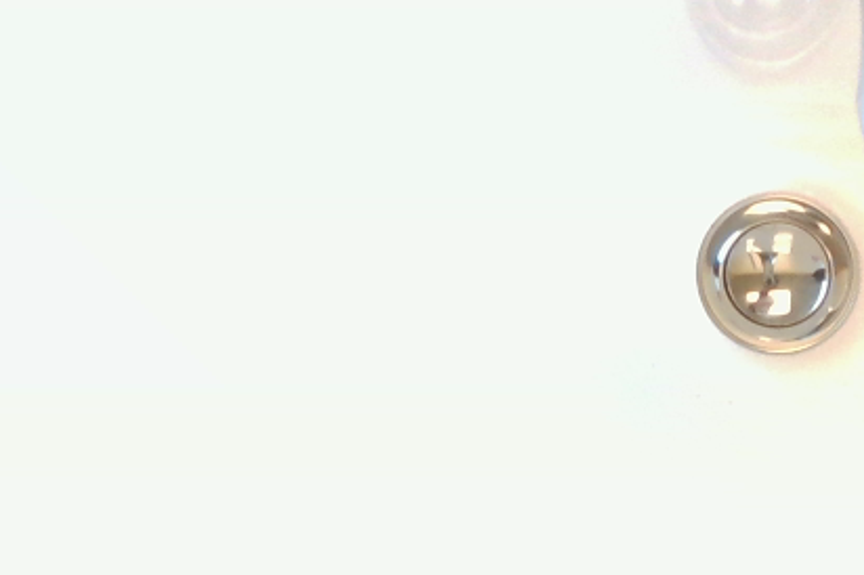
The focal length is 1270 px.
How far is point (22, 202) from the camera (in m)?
0.524
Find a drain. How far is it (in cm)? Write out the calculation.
Position in the image: (783, 271)
Edge pixels: (720, 219), (834, 333)
Size in pixels = √((834 − 720)² + (333 − 219)²) = 161 px
Physical size ≈ 6.4 cm
Depth = focal length × physical size ÷ size in pixels = 1270 × 6.4 ÷ 161 = 50.5 cm
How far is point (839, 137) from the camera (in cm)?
51.6
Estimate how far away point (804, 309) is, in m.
0.506
